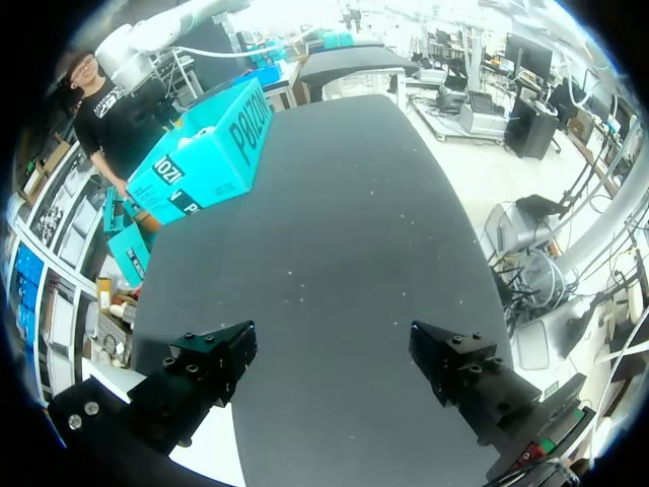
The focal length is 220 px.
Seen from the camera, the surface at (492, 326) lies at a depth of 8.1 inches.
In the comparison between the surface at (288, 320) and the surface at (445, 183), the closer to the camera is the surface at (288, 320).
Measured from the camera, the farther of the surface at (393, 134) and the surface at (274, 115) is the surface at (274, 115).
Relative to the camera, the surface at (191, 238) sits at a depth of 14.9 inches.
